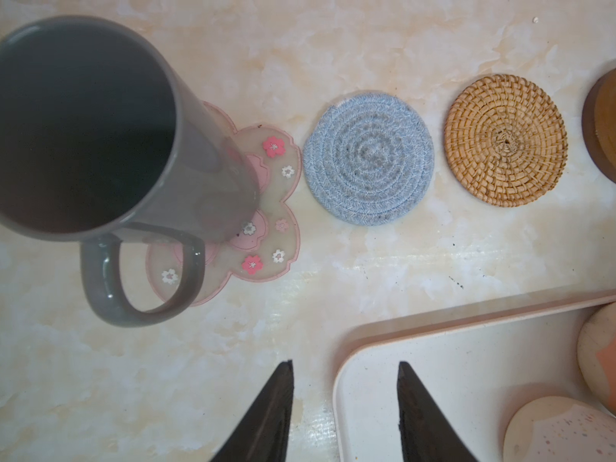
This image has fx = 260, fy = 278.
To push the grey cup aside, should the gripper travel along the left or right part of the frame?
left
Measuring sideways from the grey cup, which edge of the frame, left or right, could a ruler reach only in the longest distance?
right
